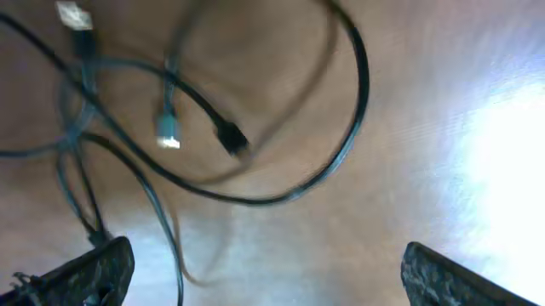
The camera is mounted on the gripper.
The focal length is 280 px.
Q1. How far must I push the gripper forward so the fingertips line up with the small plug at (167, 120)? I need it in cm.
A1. 15.4

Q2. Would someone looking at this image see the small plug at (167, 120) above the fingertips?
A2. yes

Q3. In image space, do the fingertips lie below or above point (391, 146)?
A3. below

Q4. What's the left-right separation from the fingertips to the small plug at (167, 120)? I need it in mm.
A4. left 89

